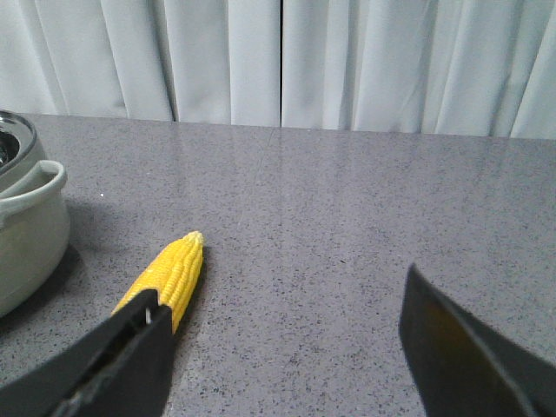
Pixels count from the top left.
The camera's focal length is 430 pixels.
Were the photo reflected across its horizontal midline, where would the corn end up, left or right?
Left
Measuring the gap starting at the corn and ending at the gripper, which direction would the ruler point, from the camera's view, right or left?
Right
